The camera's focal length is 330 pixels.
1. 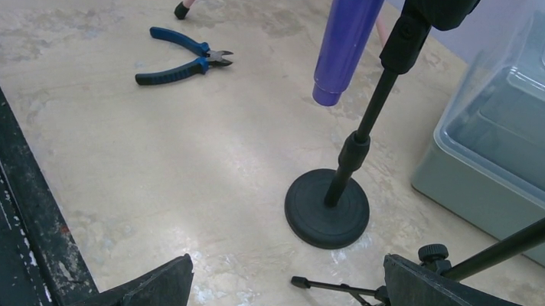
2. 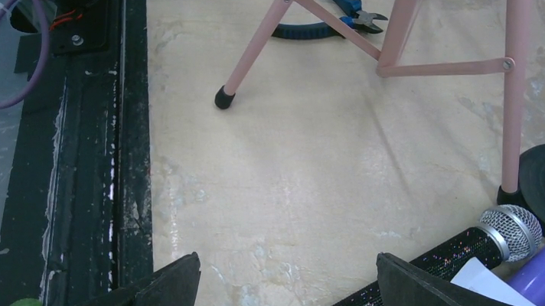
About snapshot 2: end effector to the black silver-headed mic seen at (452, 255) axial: 81 mm
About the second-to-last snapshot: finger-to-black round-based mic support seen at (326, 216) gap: 270 mm
